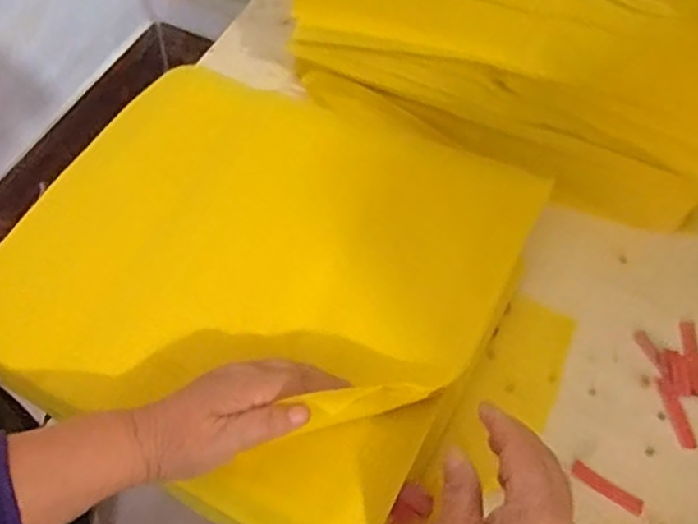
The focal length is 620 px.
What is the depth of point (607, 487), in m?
0.407
